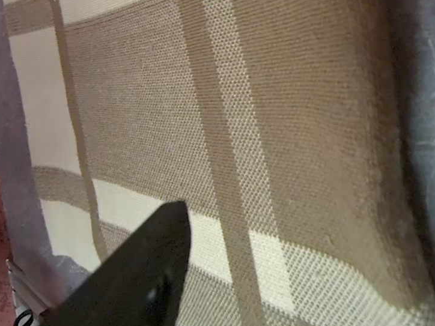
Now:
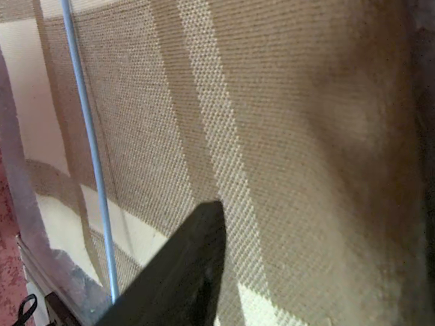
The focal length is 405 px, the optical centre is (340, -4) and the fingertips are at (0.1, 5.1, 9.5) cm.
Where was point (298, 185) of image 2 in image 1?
[303, 126]
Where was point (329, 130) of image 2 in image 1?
[328, 71]
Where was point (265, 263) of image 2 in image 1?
[274, 204]
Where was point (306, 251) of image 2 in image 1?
[309, 182]
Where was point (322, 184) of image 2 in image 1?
[322, 117]
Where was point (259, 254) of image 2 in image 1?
[268, 197]
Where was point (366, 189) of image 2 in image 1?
[356, 104]
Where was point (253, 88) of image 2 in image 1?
[266, 53]
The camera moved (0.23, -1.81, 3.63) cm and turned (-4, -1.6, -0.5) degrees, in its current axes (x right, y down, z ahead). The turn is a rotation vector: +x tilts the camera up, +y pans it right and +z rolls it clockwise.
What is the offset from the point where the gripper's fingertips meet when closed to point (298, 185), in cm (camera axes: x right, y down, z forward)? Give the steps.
In image 1: (303, 126)
Lens distortion: small
With the camera's turn undone = (303, 126) rotated by (4, 1.6, 0.5) degrees = (314, 95)
Disparity in y = 95 − 185 = -90 px
Pixels from centre = 95 − (-4) = 99 px
Depth = (focal length × move down − pixels from centre × move ahead) ÷ disparity = (405 × (-1.81) − 99 × 3.63) ÷ (-90) = (-733.05 − 359.37) ÷ (-90) = -1092.42 ÷ (-90) = 12.1 cm
Right of the camera ≈ -1.2 cm
Down from the camera ≈ 5.3 cm
From the fingertips = (right, down, depth) − fingertips = (-1.2, 5.3, 12.1) − (0.1, 5.1, 9.5) = (-1.3, 0.2, 2.6) cm
Between the fingers? no
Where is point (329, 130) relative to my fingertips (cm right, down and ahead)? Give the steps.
In image 1: (328, 71)
Lens distortion: small
With the camera's turn undone = (328, 71) rotated by (4, 1.6, 0.5) degrees = (339, 42)
Disparity in y = 42 − 130 = -88 px
Pixels from centre = 42 − (-4) = 46 px
Depth = (focal length × move down − pixels from centre × move ahead) ÷ disparity = (405 × (-1.81) − 46 × 3.63) ÷ (-88) = (-733.05 − 166.98) ÷ (-88) = -900.03 ÷ (-88) = 10.2 cm
Right of the camera ≈ -0.3 cm
Down from the camera ≈ 3.2 cm
From the fingertips = (right, down, depth) − fingertips = (-0.3, 3.2, 10.2) − (0.1, 5.1, 9.5) = (-0.4, -1.9, 0.7) cm
Between the fingers? maybe
